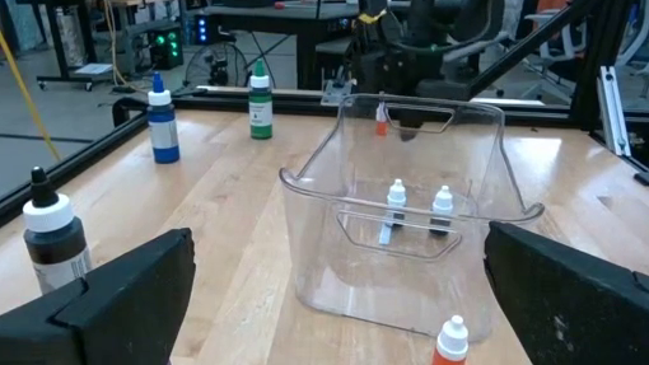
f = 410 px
Should a rope on the orange bottle at (452,338) be pulled leftwards to centre it in the frame?
yes
Does hugging the right side of the frame give more or less clearance from the orange bottle at (452,338) than hugging the left side?
less
